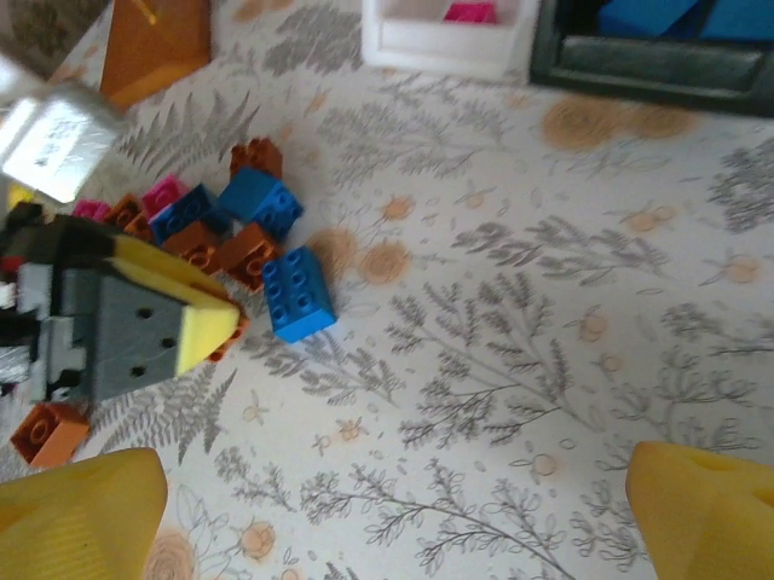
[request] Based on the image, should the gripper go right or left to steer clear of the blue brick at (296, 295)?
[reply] Right.
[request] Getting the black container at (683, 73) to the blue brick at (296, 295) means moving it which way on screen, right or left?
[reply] Left.
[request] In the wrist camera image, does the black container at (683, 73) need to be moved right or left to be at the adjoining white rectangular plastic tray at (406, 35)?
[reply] Left.
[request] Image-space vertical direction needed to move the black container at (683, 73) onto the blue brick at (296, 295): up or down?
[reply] Down.
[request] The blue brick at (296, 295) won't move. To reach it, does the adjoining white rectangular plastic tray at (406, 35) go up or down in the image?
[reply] Down.
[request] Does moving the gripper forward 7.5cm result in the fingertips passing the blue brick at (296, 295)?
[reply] No.
